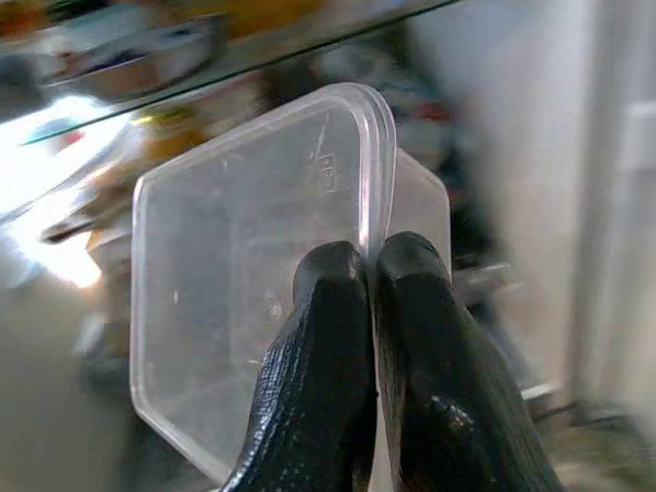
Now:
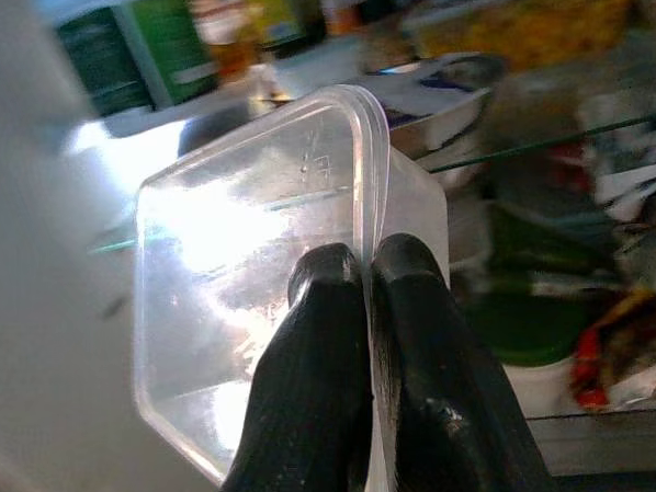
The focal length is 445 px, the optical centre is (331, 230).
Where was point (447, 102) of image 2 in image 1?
[183, 40]
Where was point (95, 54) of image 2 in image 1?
out of view
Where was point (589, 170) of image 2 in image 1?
hidden
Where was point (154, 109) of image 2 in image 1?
out of view
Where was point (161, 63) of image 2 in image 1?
out of view
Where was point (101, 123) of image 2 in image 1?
out of view
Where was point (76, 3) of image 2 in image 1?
out of view
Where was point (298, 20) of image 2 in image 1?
out of view
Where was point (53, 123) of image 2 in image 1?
out of view
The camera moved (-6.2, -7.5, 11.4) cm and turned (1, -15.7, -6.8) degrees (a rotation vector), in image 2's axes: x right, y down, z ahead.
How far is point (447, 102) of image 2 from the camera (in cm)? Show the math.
Same point in image 1: (183, 40)
Lens distortion: small
Without the rotation = (183, 40) rotated by (-1, 15.7, 6.8) degrees = (332, 49)
Shift in x = 332 − 447 = -115 px
Pixels from centre = 332 − 331 = 1 px
Depth = (focal length × move right − pixels from centre × move ahead) / shift = (445 × (-6.2) − 1 × 11.4) / (-115) = (-2759 − 11.4) / (-115) = -2770.4 / (-115) = 24.1 cm
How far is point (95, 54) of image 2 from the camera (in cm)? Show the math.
Same point in image 1: out of view, so can't triangulate
Estimated depth ≈ 25.1 cm
